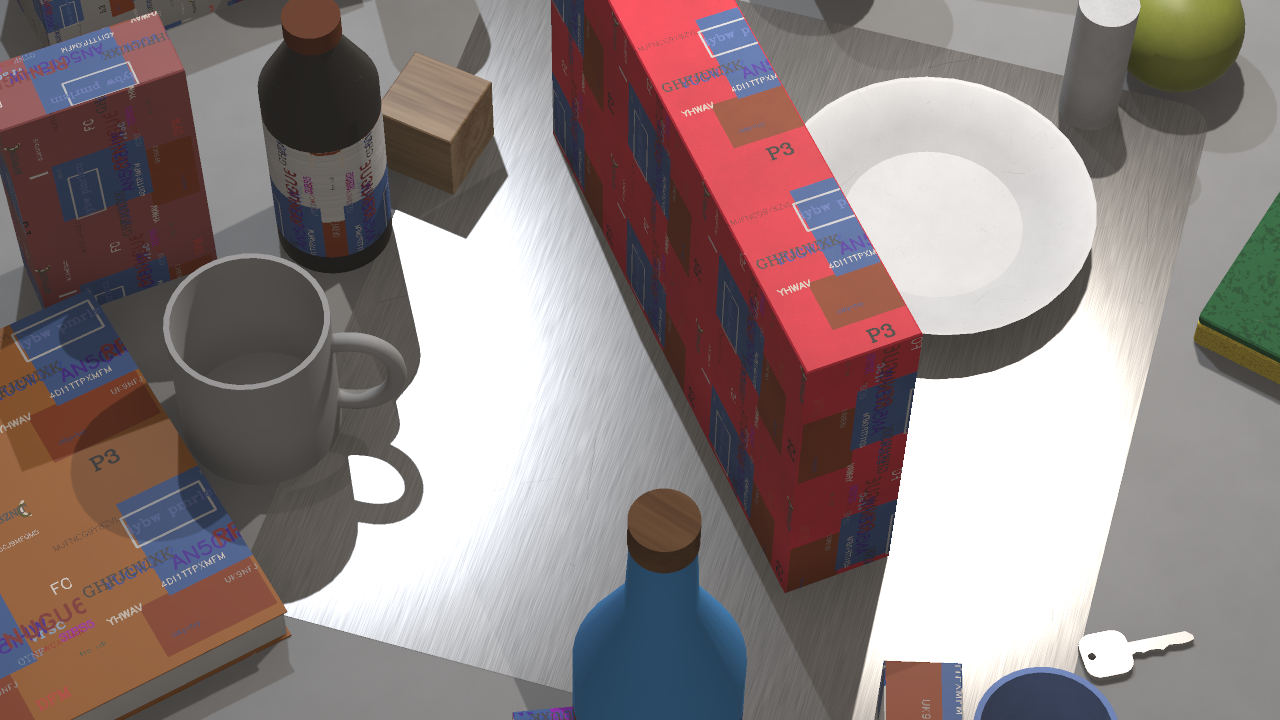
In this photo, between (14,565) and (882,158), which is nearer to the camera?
(14,565)

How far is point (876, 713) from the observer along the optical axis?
1487 millimetres

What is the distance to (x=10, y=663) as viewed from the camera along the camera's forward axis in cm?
152.4

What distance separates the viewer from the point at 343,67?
157.7 centimetres

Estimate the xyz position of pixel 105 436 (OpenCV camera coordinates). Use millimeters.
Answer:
(-275, 39, 1599)

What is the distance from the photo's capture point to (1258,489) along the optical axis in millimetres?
1618

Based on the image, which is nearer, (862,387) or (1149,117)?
(862,387)

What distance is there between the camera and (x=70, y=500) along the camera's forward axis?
1577 millimetres

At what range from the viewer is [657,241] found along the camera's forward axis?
1.596 metres

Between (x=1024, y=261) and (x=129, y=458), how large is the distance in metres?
0.493

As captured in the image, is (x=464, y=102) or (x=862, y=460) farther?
(x=464, y=102)

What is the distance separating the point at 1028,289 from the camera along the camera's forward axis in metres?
1.670

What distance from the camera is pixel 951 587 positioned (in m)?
1.583

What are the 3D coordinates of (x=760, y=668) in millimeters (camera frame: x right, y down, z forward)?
(60, 155, 1555)

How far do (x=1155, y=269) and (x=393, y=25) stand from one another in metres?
0.456

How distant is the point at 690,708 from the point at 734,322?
0.248m

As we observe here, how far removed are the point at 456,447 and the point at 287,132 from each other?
187mm
